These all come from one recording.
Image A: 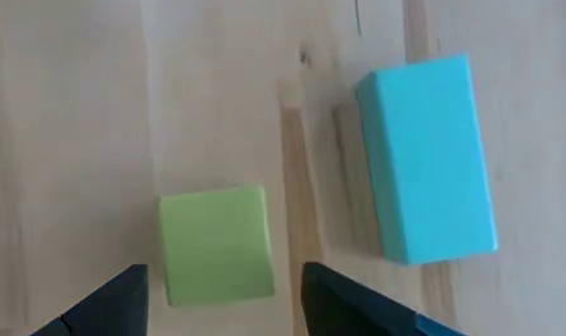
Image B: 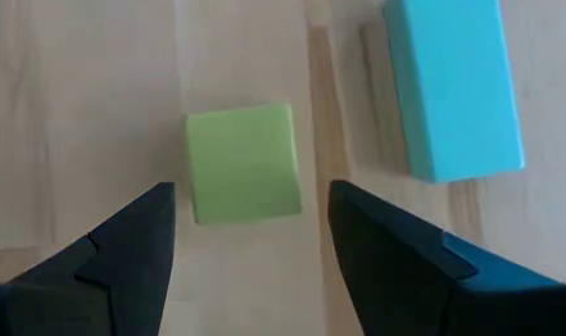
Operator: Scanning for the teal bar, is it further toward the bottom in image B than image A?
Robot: no
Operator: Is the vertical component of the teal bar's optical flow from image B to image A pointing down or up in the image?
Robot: down
